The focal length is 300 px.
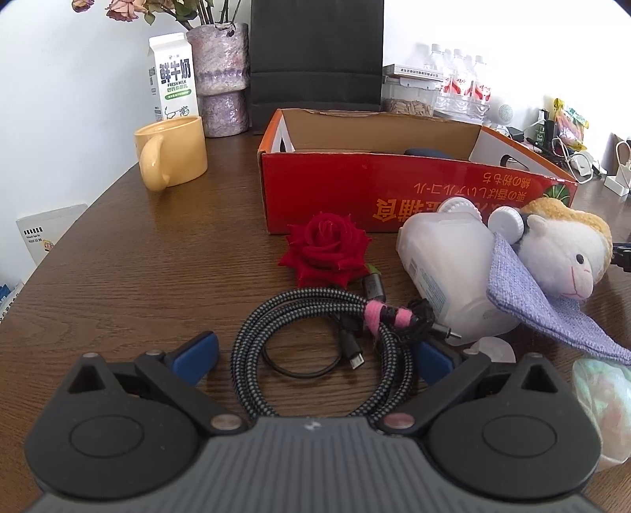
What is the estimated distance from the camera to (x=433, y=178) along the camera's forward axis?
210mm

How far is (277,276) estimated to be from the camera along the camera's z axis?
20.3 cm

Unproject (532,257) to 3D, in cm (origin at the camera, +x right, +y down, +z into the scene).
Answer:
(13.5, -0.4, 14.5)

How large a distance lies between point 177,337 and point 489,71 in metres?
0.87

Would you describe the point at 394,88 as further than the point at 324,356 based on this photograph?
Yes

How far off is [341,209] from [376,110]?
1.337 feet

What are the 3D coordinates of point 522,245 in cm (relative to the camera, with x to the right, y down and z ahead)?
(13.8, -1.2, 16.0)

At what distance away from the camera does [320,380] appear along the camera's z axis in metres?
0.14

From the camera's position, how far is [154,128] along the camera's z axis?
344mm

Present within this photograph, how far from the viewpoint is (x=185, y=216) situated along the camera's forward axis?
0.27 meters

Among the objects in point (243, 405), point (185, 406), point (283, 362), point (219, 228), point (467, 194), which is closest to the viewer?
point (185, 406)

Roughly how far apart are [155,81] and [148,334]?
1.541ft

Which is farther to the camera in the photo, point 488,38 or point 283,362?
point 488,38

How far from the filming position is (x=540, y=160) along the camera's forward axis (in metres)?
0.27

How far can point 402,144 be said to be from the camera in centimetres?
40.9

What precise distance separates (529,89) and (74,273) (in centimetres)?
105.2

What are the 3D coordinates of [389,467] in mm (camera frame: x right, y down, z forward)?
(14, 38, 45)

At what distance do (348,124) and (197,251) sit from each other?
0.953 ft

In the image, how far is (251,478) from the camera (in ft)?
0.14

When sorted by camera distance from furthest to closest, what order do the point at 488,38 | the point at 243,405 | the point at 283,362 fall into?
the point at 488,38 > the point at 283,362 > the point at 243,405

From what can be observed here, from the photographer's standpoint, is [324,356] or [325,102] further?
[325,102]

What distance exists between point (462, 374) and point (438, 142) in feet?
1.40

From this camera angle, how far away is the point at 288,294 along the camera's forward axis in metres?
0.17
